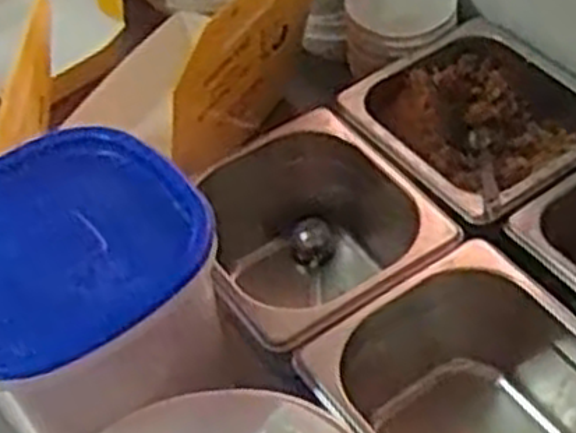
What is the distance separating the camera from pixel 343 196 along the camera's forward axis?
79.6 centimetres

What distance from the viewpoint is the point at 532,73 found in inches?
31.41

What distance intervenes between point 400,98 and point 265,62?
0.112 meters

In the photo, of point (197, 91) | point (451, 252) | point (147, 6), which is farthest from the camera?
point (147, 6)

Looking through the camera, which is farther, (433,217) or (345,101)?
(345,101)

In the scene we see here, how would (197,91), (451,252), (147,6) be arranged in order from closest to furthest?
(451,252) < (197,91) < (147,6)

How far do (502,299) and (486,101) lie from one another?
7.59 inches

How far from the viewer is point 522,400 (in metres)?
0.690

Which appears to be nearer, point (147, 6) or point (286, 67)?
point (286, 67)

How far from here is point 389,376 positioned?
0.687 meters

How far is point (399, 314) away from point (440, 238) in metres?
0.059

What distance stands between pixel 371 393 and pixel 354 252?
14.4 cm

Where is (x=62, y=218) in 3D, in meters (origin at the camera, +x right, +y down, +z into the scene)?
(-0.133, 0.001, 0.610)

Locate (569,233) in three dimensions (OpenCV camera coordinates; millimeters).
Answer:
(209, 13, 734)

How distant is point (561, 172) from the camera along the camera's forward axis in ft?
2.293

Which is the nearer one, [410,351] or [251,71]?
[410,351]

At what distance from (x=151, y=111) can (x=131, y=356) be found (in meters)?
0.343

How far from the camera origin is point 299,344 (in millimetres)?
632

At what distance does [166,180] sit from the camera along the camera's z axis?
60.8cm

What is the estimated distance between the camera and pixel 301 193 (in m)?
0.794

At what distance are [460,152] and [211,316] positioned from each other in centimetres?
22.0

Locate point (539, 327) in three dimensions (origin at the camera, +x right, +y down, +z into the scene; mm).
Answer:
(173, 76, 682)

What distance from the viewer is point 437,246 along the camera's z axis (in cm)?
66.5
